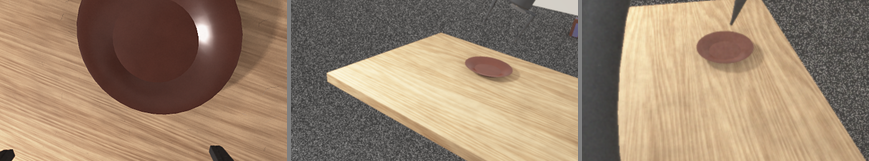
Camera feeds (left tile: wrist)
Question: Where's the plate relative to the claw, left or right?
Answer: right

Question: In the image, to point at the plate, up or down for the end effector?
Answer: up

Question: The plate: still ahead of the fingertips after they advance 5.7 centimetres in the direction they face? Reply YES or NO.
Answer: YES

